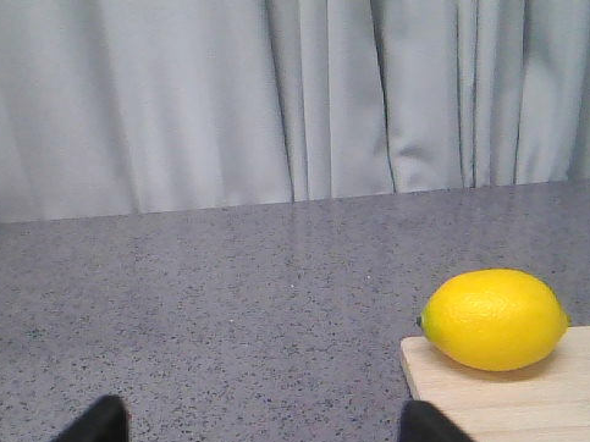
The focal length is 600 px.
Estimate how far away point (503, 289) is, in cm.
38.2
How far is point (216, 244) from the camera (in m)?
0.648
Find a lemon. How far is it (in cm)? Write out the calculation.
Position in the image: (491, 318)
Edges: (464, 364), (526, 272)
Size in pixels = √((526 - 464)² + (364 - 272)²) = 111 px
True size ≈ 7.2 cm
Distance from the camera = focal length × true size / size in pixels = 600 × 7.2 / 111 = 38.9 cm
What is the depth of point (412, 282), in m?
0.550
